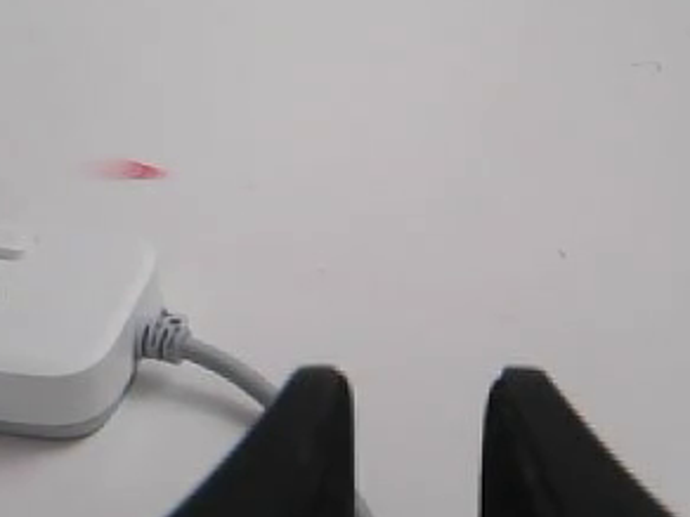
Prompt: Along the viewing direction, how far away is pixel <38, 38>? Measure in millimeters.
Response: roughly 567 millimeters

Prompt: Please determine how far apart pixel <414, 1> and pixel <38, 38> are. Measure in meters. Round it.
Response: roughly 0.19 meters

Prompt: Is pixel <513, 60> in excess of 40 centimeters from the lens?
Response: yes

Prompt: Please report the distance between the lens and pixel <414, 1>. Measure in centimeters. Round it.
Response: roughly 62 centimeters

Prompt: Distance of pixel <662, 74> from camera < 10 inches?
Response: no

